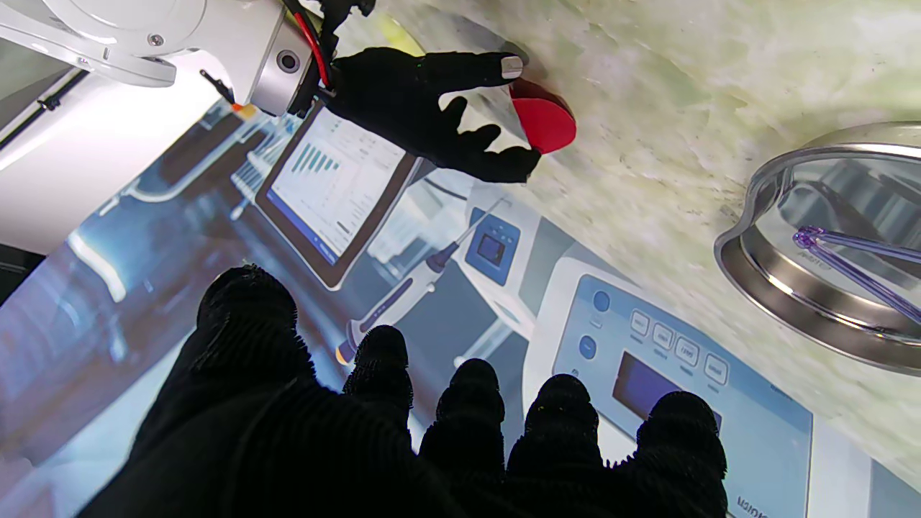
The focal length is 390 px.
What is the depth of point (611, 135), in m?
0.285
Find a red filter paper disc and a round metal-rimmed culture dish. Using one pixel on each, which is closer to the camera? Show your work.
Red filter paper disc: pixel (544, 121), depth ≈ 31.3 cm
Round metal-rimmed culture dish: pixel (783, 280), depth ≈ 26.1 cm
Depths: 26.1 < 31.3
Answer: round metal-rimmed culture dish
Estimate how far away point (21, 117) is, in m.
1.141
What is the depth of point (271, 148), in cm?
99.3
